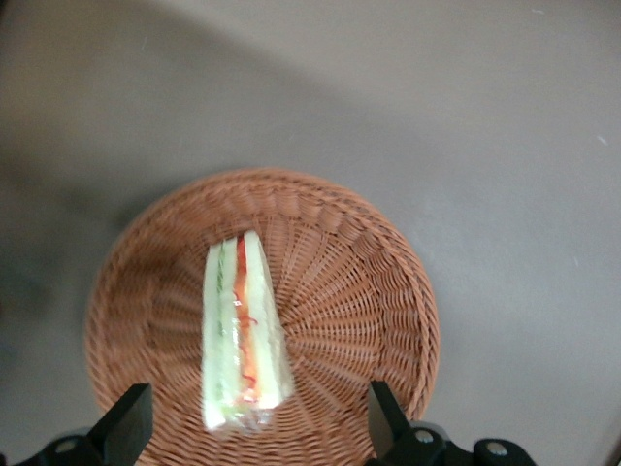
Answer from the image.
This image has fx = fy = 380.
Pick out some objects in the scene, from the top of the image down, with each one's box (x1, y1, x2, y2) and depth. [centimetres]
1. brown wicker basket: [86, 169, 440, 466]; 34.9 cm
2. wrapped sandwich: [202, 231, 293, 430]; 27.6 cm

